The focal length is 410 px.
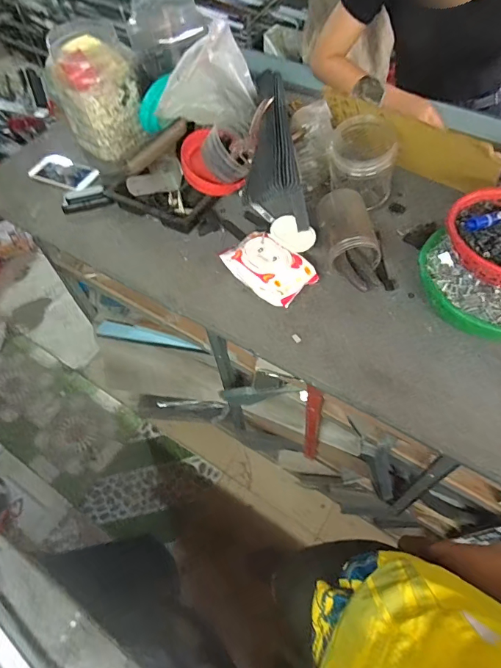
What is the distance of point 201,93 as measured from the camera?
0.79m

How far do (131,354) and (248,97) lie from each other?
86.1 cm

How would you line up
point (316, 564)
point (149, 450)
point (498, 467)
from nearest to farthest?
point (498, 467) < point (316, 564) < point (149, 450)

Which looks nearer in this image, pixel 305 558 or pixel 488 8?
pixel 488 8

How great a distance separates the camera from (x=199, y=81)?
0.78m

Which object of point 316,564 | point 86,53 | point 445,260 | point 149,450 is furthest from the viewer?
point 149,450

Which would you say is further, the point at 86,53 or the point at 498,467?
the point at 86,53

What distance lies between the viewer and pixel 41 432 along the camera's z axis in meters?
1.71

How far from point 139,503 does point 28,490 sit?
0.43 meters

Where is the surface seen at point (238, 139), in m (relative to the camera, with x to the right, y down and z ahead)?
(-0.023, -0.377, 0.792)

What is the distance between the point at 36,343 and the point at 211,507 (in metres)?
1.13

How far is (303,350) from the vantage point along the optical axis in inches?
26.23

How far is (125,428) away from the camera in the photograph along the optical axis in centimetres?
170.0

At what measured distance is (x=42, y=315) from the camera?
2.01 meters

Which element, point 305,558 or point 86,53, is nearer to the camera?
point 86,53

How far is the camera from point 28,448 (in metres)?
1.68

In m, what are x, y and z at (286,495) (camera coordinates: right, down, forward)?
(0.132, 0.597, 1.518)

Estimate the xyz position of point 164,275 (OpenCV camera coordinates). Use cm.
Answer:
(-15.8, -10.8, 75.9)

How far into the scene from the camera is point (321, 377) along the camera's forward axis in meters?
0.64

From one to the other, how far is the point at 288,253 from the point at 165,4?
2.118 ft

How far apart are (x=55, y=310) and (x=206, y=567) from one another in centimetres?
135.1

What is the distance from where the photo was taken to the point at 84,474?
159.0 cm

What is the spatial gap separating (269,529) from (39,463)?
944 millimetres
